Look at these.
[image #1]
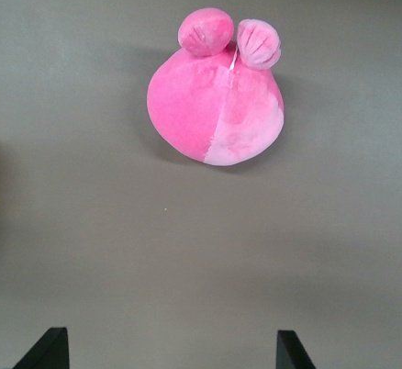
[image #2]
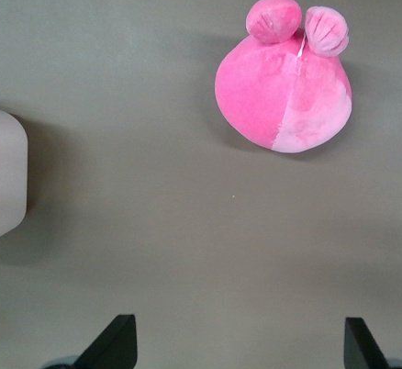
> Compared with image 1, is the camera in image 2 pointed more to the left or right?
left
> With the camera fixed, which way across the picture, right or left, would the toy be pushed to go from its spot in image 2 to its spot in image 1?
left
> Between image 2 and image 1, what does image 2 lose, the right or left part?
right
